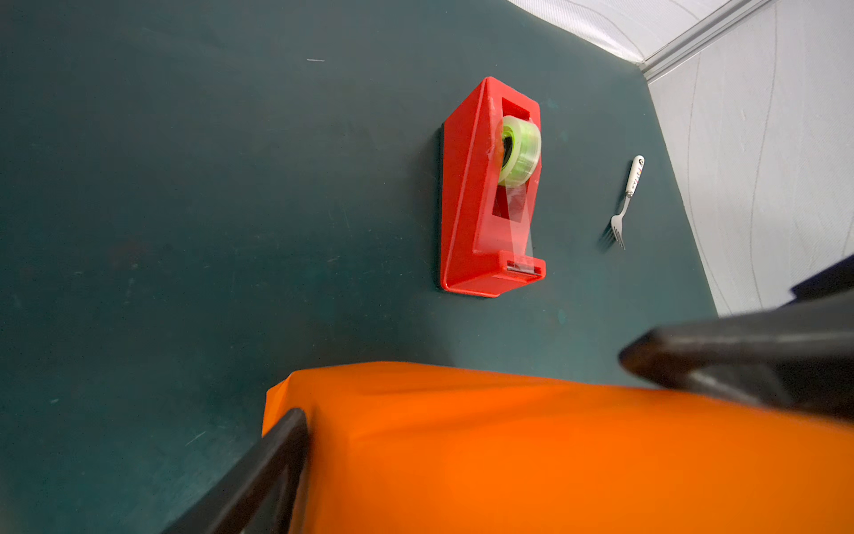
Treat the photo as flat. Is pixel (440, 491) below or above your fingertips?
below
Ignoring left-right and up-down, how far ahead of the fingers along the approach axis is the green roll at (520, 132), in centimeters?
16.5
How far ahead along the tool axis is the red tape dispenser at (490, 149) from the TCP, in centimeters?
16.5
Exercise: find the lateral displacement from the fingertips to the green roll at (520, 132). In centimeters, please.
7.3 to the right
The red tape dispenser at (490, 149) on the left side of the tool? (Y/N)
N
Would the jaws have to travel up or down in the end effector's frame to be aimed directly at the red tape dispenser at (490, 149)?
up
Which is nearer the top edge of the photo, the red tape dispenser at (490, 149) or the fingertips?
the red tape dispenser at (490, 149)
